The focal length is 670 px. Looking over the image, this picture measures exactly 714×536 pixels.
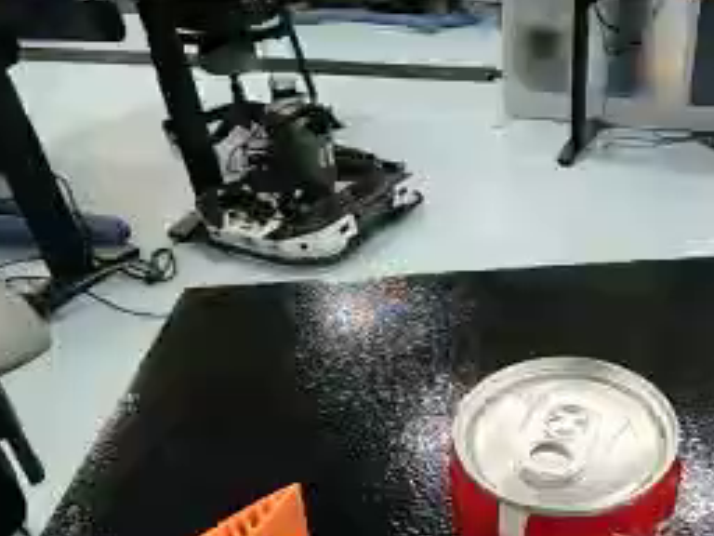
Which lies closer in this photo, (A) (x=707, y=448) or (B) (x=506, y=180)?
(A) (x=707, y=448)

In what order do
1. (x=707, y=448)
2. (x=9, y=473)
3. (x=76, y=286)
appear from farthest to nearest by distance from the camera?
(x=76, y=286) → (x=9, y=473) → (x=707, y=448)

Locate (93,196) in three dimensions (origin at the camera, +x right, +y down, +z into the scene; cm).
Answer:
(-91.7, -23.8, 291.5)

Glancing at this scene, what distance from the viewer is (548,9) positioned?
3.044m

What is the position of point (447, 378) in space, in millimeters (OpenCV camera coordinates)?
(43, 54, 331)

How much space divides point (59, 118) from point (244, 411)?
3.836 meters

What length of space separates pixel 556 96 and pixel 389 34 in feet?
7.327

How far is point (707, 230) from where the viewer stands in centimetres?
214.3

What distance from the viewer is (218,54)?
3.019 metres

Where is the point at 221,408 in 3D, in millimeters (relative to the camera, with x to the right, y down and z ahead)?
(-59, 66, 335)

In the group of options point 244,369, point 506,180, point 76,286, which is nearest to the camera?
point 244,369

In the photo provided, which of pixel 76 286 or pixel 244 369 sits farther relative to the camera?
pixel 76 286

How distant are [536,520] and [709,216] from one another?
244.8cm

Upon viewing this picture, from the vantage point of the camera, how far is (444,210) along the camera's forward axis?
2.484 m

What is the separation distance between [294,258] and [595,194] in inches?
45.42

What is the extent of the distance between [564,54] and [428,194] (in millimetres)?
1100

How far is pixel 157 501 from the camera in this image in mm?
289

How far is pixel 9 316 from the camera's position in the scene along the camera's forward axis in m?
0.758

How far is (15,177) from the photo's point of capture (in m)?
2.013

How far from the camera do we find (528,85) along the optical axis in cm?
326.7

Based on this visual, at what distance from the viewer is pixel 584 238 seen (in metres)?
2.182

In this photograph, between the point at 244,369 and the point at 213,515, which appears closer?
the point at 213,515

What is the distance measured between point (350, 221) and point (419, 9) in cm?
390.4
